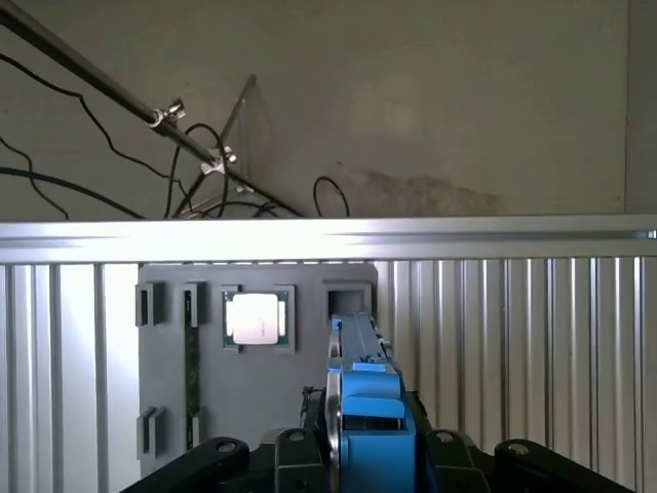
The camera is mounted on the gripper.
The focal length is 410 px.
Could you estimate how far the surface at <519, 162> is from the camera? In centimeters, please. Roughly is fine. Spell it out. One hundred twenty-one centimetres
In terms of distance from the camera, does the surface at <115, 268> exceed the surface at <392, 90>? No
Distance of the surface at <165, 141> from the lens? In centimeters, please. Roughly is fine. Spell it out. One hundred twenty centimetres
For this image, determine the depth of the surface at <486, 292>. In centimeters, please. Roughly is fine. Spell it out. Thirty-six centimetres
